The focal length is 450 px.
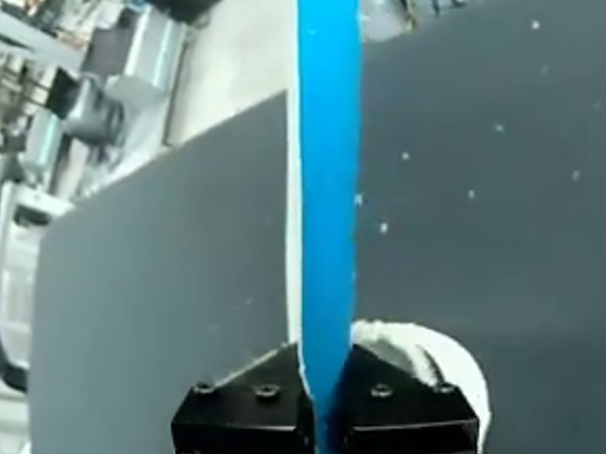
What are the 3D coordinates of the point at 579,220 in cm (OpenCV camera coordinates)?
(11.9, 0.0, 16.6)

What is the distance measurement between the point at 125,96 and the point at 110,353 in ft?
5.681

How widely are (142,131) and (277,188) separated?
181.4 cm

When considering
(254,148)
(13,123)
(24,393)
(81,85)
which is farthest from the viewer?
(13,123)

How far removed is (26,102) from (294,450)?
393.0 cm

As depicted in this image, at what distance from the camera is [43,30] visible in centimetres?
171.0

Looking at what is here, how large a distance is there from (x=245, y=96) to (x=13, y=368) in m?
1.192

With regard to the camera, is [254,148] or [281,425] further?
[254,148]

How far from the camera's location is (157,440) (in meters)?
0.311

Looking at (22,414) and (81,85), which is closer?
(22,414)

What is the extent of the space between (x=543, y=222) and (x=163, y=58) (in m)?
1.968

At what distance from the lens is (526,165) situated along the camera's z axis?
0.616ft

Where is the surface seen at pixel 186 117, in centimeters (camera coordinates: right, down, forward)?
(-49.2, -45.4, 179.7)

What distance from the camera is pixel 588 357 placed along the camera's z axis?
15.1 centimetres

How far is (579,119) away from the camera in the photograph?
17.4 centimetres

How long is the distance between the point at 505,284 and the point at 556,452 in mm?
80

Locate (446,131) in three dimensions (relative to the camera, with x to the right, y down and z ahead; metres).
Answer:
(0.074, -0.049, 0.220)

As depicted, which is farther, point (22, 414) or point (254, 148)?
point (22, 414)

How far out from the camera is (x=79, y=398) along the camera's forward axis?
0.411 metres

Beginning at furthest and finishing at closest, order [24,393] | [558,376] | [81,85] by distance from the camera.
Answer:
[81,85], [24,393], [558,376]

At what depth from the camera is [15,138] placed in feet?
9.140

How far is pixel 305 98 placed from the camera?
0.222 ft

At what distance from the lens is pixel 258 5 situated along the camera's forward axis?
168.4 centimetres
